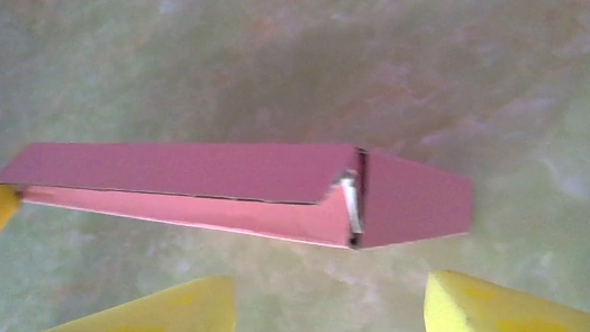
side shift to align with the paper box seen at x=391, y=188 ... 22 mm to the right
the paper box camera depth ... 148 mm
